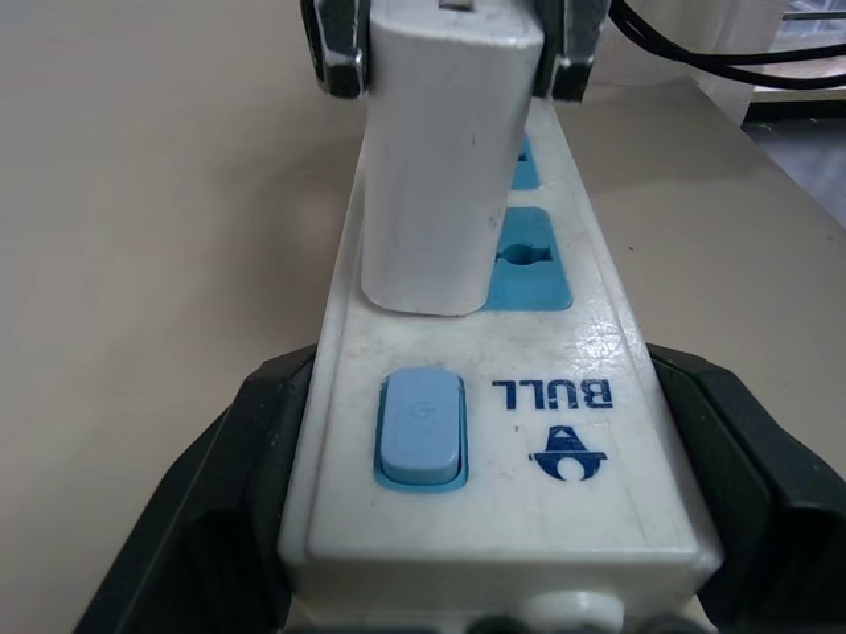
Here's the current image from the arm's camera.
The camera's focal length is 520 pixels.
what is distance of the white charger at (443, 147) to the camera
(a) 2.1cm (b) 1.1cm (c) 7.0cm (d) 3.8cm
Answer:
c
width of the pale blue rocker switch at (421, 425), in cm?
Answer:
1.2cm
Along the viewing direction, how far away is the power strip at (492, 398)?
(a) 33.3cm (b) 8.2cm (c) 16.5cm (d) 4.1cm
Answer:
b
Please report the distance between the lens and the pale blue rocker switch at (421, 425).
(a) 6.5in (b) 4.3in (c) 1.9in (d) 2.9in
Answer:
d
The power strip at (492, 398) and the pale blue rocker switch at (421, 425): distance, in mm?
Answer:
14mm
